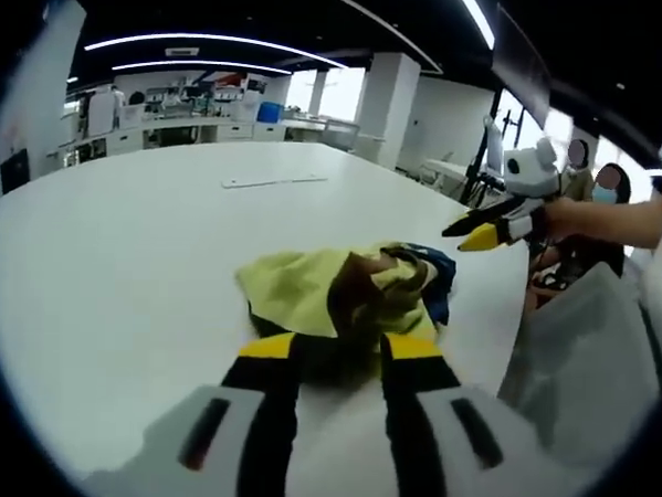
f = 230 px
distance from camera to the garment at (344, 289), in millimeters? Just the number.
167
Tell me the distance from the viewpoint to the white table at (140, 266). (in millimeters) Just the number.
219
What's the camera-distance offset of the thin flat strip at (275, 180) beyond the spot at pixel (484, 366), in millimeters? Just the number.
363
what is distance of the spot at pixel (367, 203) to the camera
(in millimeters) Just the number.
535
Note to self: check how much farther the spot at pixel (490, 151) is from the camera than the spot at pixel (252, 221). (in millimeters) Just the number.
392
Which is further off, the spot at pixel (206, 108) or the spot at pixel (527, 156)?
spot at pixel (206, 108)
Judging from the image, how far is the thin flat strip at (275, 180) from the white table at (140, 266), in millimeters? Just the number.
403
For this image, is the spot at pixel (307, 63) less than 10000 mm away from the camera? Return a boolean.
true
